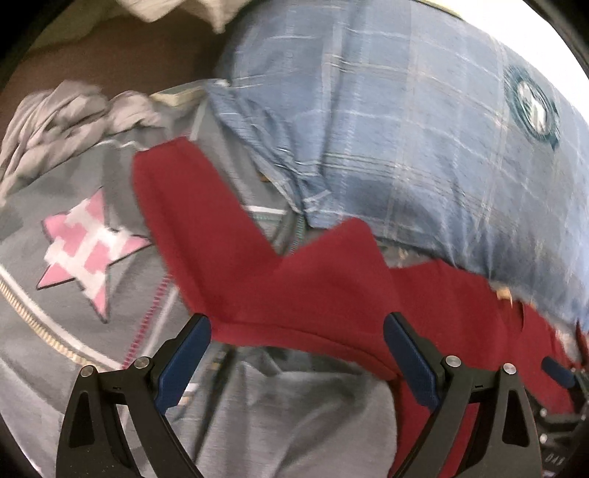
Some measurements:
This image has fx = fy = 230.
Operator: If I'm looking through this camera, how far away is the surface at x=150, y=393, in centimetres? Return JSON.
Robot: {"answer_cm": 4.9}
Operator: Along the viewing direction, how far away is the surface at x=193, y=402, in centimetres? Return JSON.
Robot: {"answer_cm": 11.5}
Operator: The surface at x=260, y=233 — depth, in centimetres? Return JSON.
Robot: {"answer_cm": 22.8}
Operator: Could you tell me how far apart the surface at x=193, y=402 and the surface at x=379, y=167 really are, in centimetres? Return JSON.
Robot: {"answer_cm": 32.2}
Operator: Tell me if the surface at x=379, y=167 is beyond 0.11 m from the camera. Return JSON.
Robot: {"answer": true}
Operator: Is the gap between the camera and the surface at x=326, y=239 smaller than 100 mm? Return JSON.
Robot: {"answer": false}
